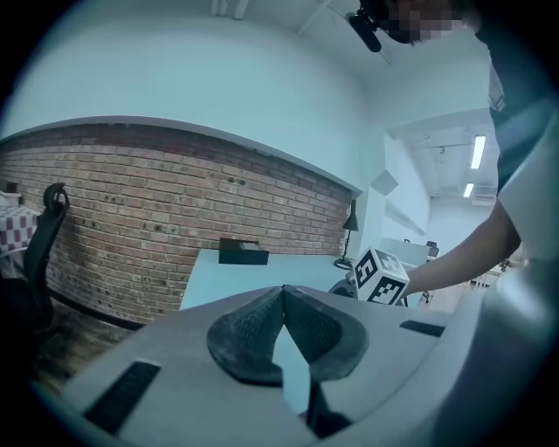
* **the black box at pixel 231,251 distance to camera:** 60.1 centimetres
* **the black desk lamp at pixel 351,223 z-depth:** 87.8 centimetres
